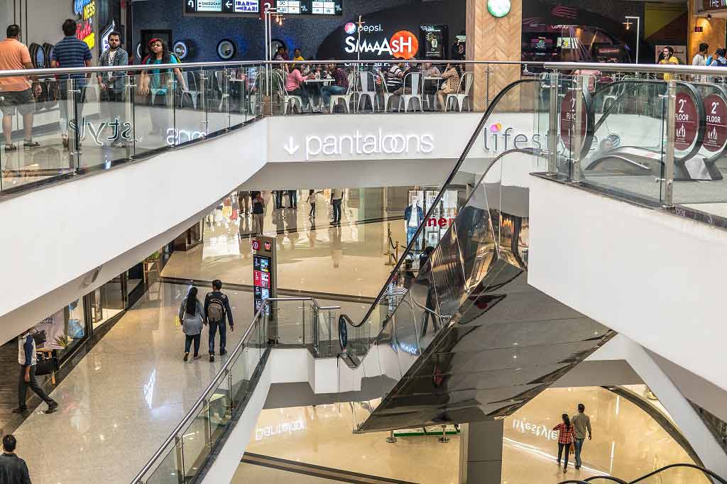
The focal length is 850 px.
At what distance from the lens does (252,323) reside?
12.6 meters

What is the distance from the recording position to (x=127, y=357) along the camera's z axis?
1368 cm

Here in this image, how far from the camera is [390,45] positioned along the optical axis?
2506cm

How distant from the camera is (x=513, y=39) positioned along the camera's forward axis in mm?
16281

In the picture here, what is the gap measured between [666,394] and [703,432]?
702 millimetres

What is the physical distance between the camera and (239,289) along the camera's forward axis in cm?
1836

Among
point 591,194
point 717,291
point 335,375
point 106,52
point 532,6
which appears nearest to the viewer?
point 717,291

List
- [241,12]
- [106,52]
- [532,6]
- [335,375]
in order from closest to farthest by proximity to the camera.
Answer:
[106,52], [335,375], [241,12], [532,6]

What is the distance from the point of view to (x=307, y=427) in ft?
58.6

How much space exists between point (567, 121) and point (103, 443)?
23.4 ft

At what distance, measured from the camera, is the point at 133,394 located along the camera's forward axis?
469 inches

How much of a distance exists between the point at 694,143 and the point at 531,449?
45.4ft

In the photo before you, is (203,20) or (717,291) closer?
(717,291)

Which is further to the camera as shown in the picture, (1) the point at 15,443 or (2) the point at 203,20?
(2) the point at 203,20

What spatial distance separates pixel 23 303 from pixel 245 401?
21.1 ft

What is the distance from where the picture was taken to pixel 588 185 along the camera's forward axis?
517 cm

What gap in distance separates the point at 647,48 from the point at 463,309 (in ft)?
66.3

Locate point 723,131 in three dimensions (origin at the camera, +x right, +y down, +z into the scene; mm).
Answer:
(1708, -523, 4020)

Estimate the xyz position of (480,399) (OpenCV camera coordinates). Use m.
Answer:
(1.65, 2.22, 11.91)

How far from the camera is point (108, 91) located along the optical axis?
6434 mm

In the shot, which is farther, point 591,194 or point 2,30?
point 2,30

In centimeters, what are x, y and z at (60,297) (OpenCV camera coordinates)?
(-242, 45, 678)

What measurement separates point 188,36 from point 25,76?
2077cm
